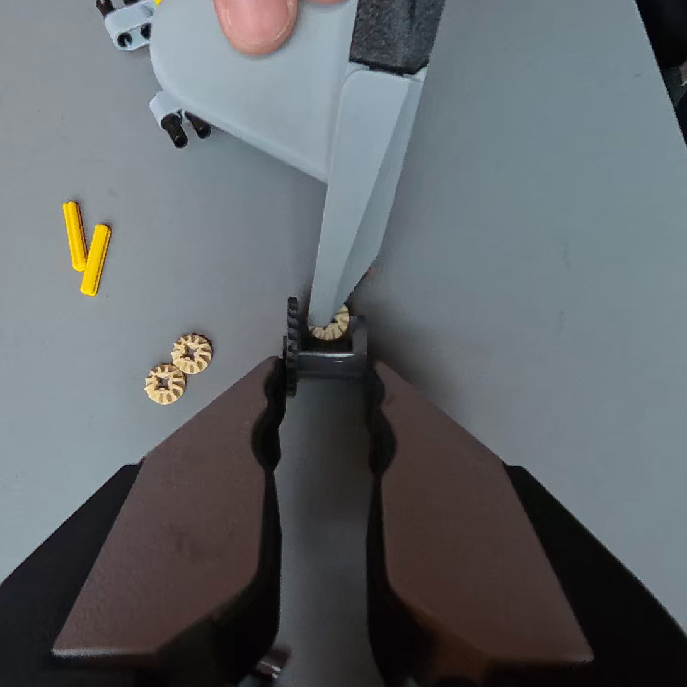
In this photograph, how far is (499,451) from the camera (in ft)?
0.510

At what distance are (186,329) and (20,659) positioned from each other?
11.8 centimetres

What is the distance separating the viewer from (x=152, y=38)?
0.120 meters

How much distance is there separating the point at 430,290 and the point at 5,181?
5.87 inches

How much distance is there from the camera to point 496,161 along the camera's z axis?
0.180m

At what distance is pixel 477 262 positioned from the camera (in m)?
0.171

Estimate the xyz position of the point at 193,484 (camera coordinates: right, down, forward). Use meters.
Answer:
(-0.027, 0.025, 0.086)

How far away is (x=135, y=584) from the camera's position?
0.067 meters

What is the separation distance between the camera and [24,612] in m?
0.062

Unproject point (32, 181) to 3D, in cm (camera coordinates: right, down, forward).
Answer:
(-10.7, -5.3, 17.9)

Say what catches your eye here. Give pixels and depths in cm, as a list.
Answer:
- small tan gear (332,331): 15.0 cm
- grey table (541,333): 16.5 cm

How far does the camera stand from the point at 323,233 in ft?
0.424

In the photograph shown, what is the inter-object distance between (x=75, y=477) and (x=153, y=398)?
35mm

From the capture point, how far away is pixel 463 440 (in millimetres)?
100

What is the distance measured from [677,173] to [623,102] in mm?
29
